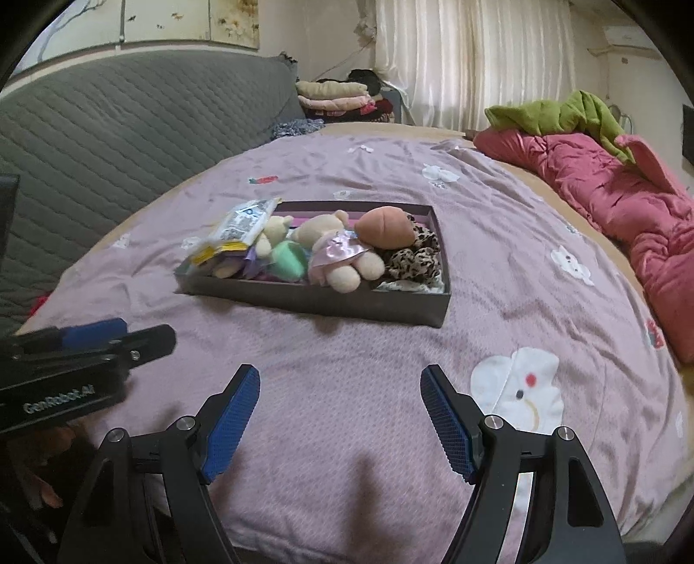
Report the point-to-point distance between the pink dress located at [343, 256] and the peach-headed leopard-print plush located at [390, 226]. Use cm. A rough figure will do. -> 5
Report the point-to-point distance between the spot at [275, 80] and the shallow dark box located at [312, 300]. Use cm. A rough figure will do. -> 164
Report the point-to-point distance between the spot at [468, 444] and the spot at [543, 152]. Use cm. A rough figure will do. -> 104
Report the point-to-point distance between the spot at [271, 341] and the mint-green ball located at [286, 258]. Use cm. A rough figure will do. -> 8
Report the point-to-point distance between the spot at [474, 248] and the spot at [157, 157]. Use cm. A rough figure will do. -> 89
